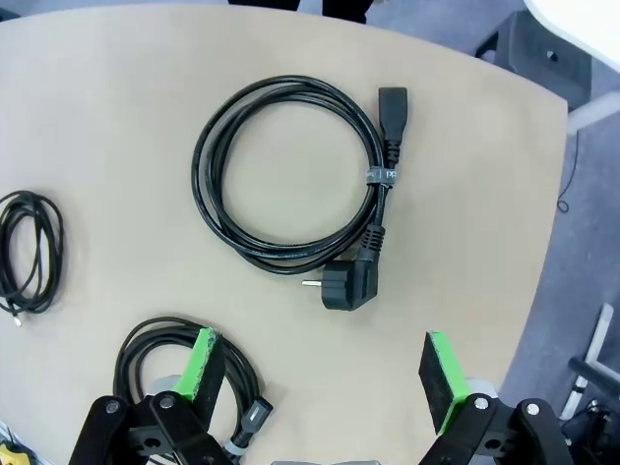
[request] How far off is pixel (x=210, y=80) from pixel (x=427, y=82), in cm?
[reply] 19
[request] In terms of distance from the camera, by what margin does pixel (x=518, y=381) exceed pixel (x=42, y=55), in cm?
[reply] 75
[request] What's the camera's distance to pixel (x=427, y=82), in cm?
[reply] 27
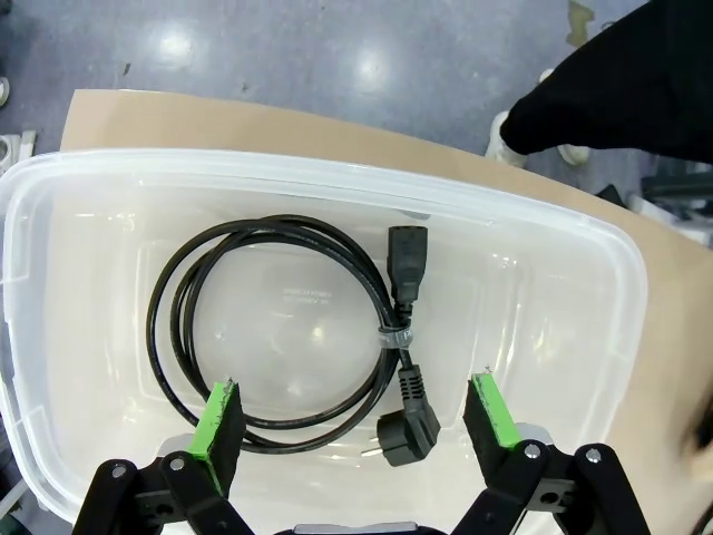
[request] How far off is pixel (x=267, y=191) from pixel (x=398, y=240), in cm?
[reply] 8
[request] What's the camera's distance to pixel (x=453, y=330), in cm?
[reply] 27
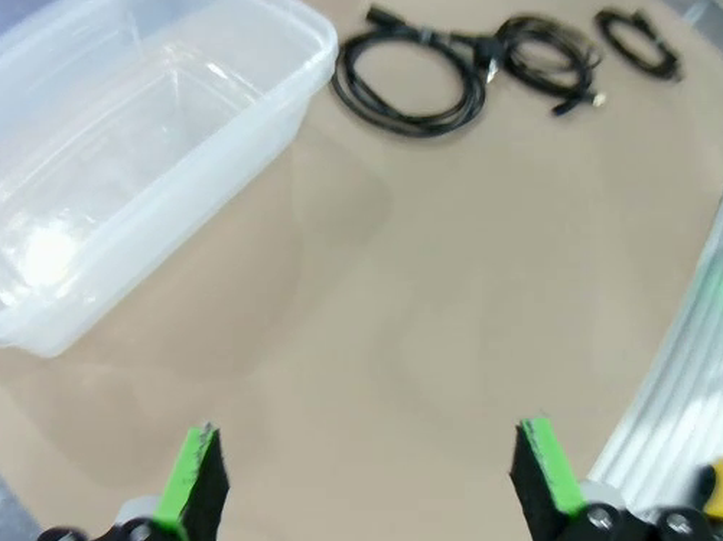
[request] How far off is pixel (x=380, y=462) from pixel (x=169, y=211), in cm?
[reply] 22
[request] What's the camera's distance to pixel (x=380, y=462), in cm?
[reply] 36
